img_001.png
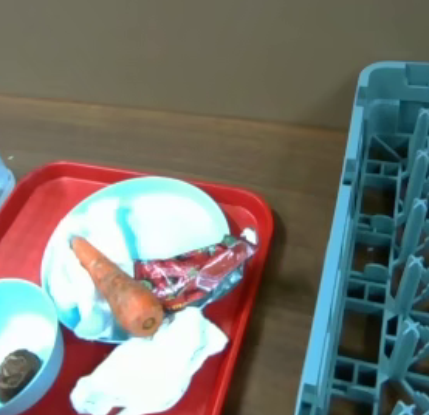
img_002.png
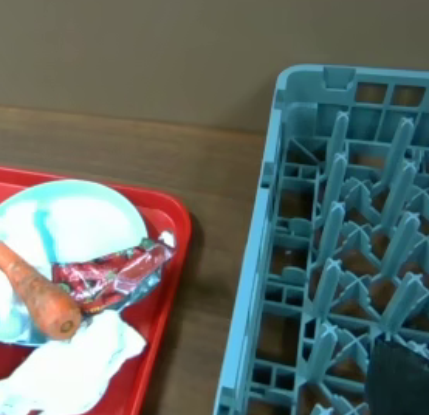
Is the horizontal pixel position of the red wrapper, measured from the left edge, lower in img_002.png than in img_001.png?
yes
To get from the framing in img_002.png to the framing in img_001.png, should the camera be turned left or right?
left
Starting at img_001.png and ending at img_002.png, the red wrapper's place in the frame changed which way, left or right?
left
